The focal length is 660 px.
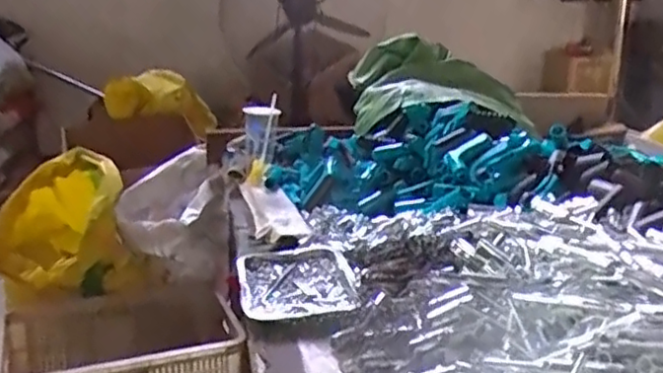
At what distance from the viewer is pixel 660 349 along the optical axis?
0.573 meters

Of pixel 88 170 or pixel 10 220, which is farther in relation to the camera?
pixel 88 170

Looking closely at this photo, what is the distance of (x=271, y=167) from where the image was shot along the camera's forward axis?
164.0 cm

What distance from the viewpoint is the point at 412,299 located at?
96.4 centimetres

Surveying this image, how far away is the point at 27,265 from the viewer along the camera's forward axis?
1.751 m

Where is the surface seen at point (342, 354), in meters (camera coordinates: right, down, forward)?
(0.016, 0.230, 0.899)

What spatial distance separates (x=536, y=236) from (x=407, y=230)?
0.273 m

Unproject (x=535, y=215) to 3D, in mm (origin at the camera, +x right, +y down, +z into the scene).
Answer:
(344, 49, 1108)

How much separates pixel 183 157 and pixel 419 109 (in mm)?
747

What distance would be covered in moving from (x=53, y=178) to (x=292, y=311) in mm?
1037

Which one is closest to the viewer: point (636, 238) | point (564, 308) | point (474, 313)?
point (564, 308)

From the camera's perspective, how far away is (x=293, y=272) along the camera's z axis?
1157 mm

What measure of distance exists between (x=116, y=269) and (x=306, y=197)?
23.53 inches

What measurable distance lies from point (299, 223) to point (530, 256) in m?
0.541

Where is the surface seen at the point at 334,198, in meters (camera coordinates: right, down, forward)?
(0.008, 0.028, 1.468)

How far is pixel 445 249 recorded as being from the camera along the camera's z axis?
1090mm

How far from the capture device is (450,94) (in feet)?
5.581

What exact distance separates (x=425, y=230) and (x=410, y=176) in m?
0.289

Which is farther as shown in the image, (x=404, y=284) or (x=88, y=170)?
(x=88, y=170)

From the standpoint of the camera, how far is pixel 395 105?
171.5 centimetres

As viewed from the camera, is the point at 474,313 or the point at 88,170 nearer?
the point at 474,313

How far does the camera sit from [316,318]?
0.976 metres

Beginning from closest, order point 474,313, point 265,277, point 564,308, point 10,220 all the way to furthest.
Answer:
point 564,308, point 474,313, point 265,277, point 10,220
